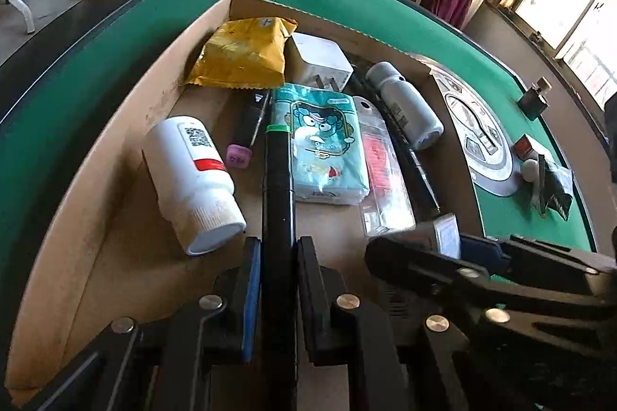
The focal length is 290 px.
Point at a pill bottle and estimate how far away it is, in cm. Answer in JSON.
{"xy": [191, 181], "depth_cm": 10.8}
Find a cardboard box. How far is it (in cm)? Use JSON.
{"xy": [110, 257], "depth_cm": 11.2}
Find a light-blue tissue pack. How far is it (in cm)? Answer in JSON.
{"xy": [323, 121], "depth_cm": 16.9}
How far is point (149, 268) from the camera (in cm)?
11.6
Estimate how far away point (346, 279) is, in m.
0.139
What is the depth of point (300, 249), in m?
0.111
